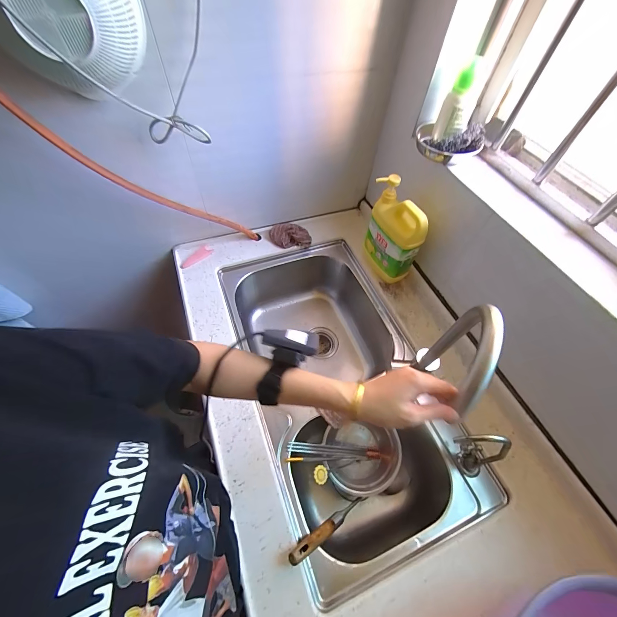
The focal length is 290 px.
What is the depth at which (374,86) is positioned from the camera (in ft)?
2.209

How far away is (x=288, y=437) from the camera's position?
0.588 metres

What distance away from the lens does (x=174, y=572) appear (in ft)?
0.742

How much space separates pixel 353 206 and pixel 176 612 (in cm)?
92.6

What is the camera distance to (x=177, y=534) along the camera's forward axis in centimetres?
24.4

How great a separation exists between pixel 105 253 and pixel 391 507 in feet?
2.999

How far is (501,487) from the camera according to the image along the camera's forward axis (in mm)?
549

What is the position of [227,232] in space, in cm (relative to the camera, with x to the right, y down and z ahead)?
(-23.2, -21.9, 82.9)

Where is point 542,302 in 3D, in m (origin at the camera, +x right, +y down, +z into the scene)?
(0.452, -0.011, 0.558)

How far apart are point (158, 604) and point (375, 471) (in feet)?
1.794

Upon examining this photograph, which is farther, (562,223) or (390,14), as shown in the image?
(390,14)

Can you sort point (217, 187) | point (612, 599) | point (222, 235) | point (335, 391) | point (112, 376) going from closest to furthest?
point (112, 376) < point (335, 391) < point (612, 599) < point (217, 187) < point (222, 235)

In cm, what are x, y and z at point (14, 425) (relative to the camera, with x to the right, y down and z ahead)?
(-18.7, 7.4, 18.4)

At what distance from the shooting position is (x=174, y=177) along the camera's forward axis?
0.682 m

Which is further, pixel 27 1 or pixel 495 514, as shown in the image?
pixel 495 514

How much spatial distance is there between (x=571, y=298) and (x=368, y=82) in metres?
0.619

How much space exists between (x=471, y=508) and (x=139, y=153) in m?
0.963

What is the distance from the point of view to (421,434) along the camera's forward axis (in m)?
0.774

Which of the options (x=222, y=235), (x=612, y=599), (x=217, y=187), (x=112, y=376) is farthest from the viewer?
(x=222, y=235)

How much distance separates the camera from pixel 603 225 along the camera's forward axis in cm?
48.7

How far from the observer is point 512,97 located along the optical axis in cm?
62.4

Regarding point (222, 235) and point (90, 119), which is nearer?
point (90, 119)

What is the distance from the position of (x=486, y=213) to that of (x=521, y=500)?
21.25 inches
